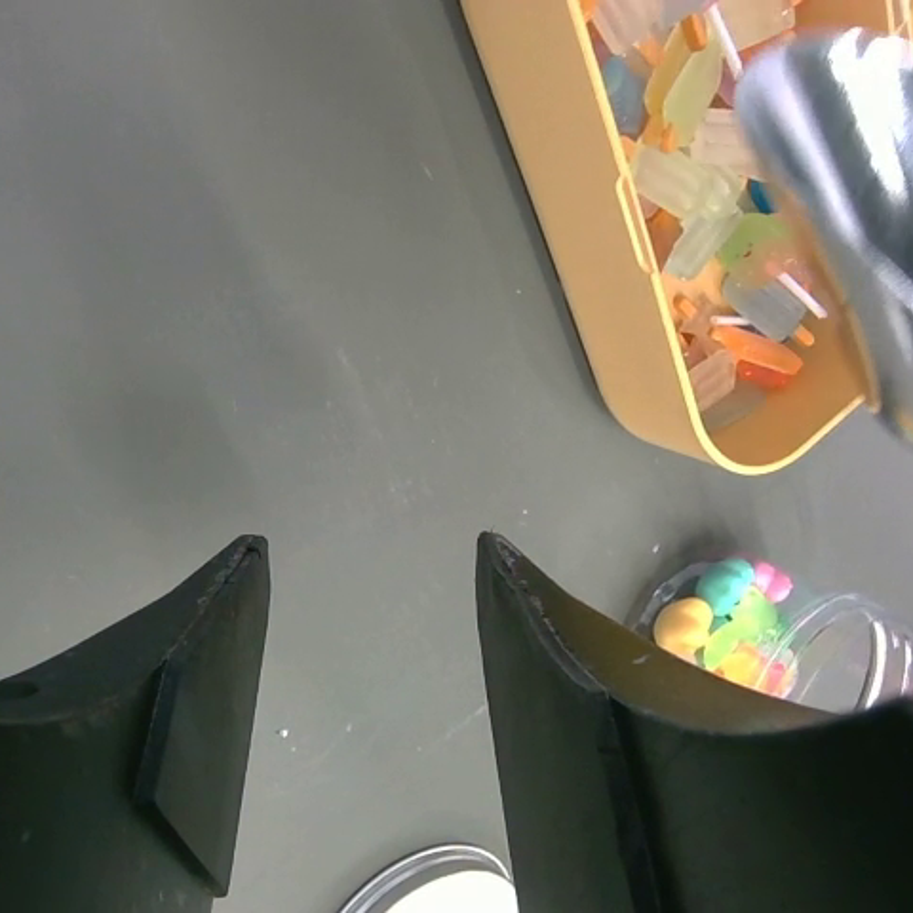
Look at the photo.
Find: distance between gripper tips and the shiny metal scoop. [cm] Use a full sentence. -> The distance separating the shiny metal scoop from the fingertips is 12.6 centimetres.
